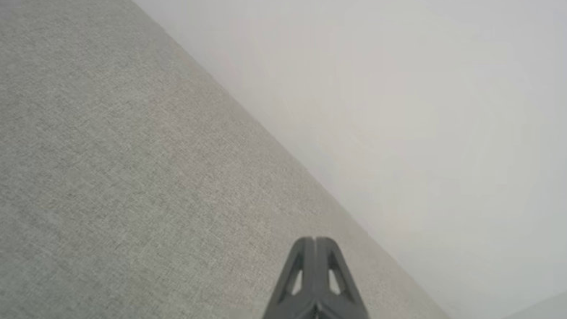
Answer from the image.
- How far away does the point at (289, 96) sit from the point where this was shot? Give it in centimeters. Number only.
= 62
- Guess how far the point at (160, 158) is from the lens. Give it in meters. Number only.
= 0.27
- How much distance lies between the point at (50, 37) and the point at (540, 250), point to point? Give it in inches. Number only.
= 33
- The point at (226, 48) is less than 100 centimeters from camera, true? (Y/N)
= Y
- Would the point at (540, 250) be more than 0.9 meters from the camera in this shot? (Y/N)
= N
